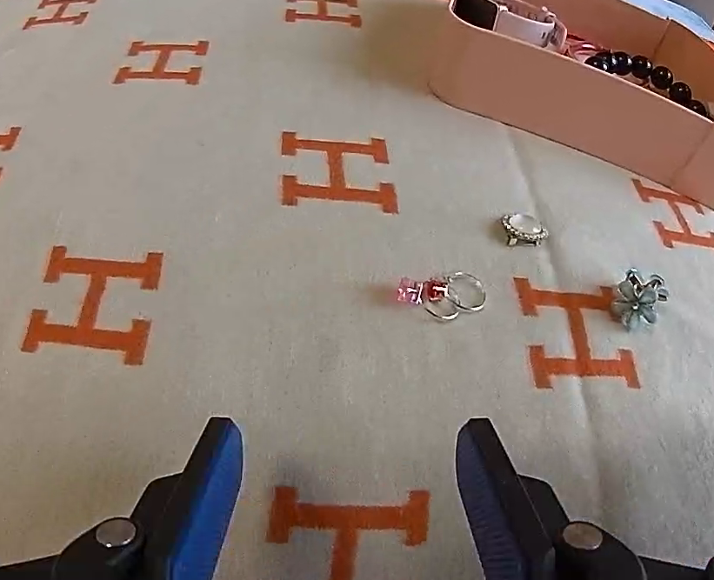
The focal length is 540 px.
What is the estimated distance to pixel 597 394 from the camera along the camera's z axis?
0.174 metres

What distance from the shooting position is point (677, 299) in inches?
8.07

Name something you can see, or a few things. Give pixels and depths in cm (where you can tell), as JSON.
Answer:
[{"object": "white watch", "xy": [511, 17], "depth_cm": 26.5}, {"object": "pink box", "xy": [572, 100], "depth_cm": 23.1}, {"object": "flower brooch", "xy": [639, 300], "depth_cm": 18.7}, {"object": "silver gem ring", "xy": [524, 230]}]

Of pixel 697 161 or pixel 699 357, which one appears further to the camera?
pixel 697 161

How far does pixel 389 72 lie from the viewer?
0.265 meters

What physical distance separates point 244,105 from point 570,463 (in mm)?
202

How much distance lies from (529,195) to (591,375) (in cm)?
8.7

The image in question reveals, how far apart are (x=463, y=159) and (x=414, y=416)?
4.89 inches

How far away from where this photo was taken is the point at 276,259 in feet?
0.619

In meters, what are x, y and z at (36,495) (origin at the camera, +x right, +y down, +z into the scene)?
(-0.095, 0.061, 0.130)

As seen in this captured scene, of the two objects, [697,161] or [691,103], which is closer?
[697,161]

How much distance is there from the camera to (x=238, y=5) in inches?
11.52

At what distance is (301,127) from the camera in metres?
0.231

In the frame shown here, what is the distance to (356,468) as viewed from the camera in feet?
0.494

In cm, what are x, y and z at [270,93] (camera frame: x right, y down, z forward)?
(-4.1, -9.5, 24.3)

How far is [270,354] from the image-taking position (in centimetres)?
16.8

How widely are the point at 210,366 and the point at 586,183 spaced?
18.9cm

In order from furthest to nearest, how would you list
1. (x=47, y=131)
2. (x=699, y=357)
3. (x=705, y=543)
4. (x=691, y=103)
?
(x=691, y=103) → (x=47, y=131) → (x=699, y=357) → (x=705, y=543)
